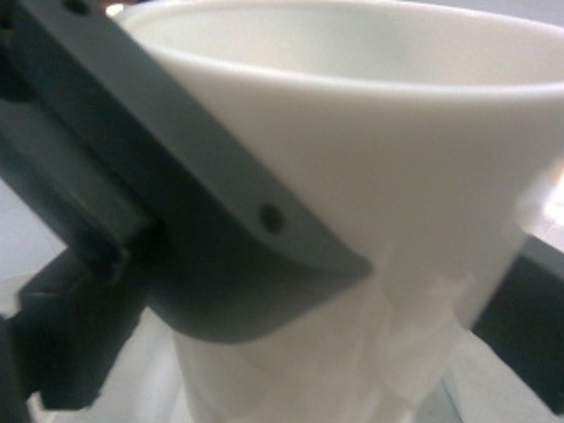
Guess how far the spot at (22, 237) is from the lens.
25.1 cm
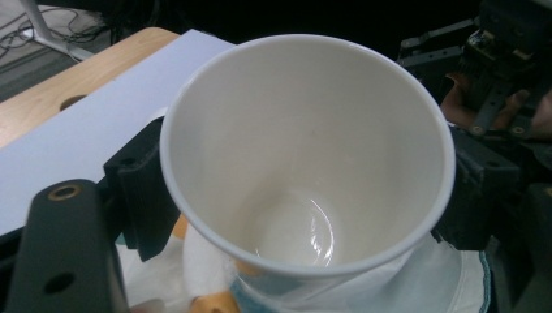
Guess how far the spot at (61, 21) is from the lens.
169.2 cm
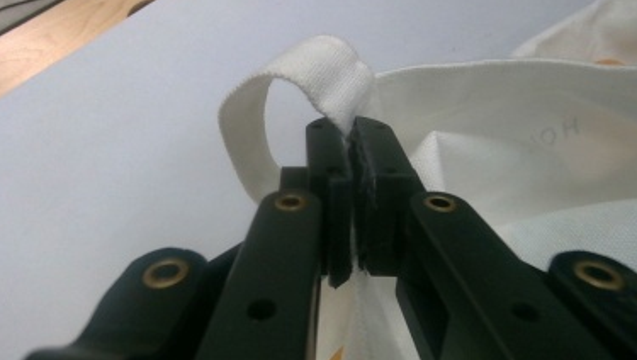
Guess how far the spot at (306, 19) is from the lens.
28.8 cm
